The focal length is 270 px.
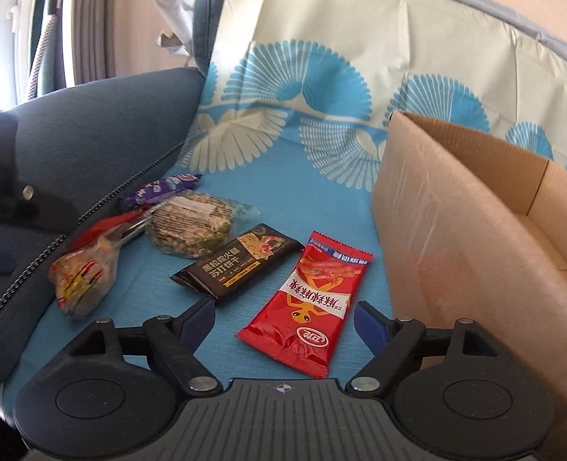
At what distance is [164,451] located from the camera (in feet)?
0.11

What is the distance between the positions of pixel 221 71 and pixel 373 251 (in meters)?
0.42

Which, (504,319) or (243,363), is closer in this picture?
(504,319)

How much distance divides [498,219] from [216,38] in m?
0.59

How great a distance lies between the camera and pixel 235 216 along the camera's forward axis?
268 mm

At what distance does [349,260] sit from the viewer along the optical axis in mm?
248

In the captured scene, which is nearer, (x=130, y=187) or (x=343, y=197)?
(x=130, y=187)

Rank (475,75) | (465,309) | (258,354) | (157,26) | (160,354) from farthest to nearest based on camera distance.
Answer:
(157,26) → (475,75) → (258,354) → (465,309) → (160,354)

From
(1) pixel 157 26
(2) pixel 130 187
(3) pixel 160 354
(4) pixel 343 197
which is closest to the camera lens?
(3) pixel 160 354

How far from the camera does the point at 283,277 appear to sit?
0.23 meters

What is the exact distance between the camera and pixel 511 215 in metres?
0.08

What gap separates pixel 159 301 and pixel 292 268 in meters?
0.12

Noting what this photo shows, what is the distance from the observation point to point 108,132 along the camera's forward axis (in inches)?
9.85

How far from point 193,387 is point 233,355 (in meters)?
0.12

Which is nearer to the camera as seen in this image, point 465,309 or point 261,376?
point 465,309

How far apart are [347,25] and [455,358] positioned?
0.59m

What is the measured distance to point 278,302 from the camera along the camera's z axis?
7.76 inches

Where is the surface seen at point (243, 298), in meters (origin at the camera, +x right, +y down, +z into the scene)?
(-0.032, 0.053, 0.209)

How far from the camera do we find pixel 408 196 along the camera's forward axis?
208 mm

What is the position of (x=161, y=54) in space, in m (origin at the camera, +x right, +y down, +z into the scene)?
(-0.387, -0.564, 0.684)

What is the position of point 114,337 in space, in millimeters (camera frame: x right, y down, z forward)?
(-53, 33, 70)

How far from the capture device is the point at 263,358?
0.17 m

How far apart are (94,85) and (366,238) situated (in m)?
0.39
